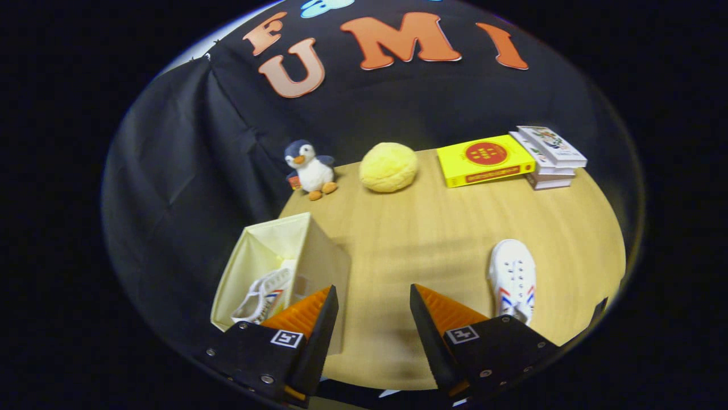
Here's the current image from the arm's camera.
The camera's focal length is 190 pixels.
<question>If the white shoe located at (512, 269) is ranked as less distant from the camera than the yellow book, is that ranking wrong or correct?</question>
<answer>Correct</answer>
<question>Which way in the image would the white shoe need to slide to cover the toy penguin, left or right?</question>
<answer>Left</answer>
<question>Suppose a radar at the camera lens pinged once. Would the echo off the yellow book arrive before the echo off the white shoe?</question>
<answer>No</answer>
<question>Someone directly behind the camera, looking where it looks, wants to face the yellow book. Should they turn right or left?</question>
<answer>Right</answer>
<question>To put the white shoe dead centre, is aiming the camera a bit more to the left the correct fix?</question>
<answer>No</answer>
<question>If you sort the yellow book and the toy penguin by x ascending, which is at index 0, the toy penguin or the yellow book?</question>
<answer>The toy penguin</answer>
